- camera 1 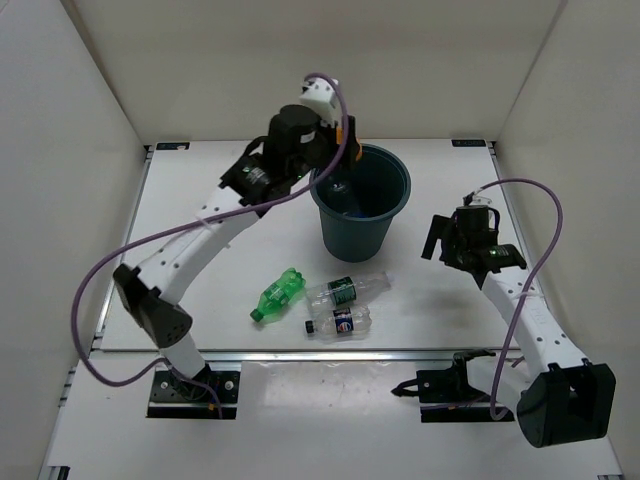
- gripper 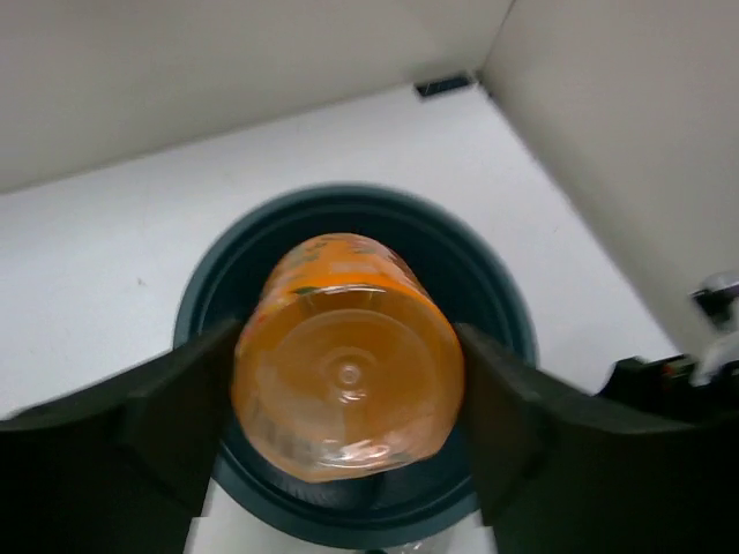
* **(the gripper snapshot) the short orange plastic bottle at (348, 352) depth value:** 12.2 cm
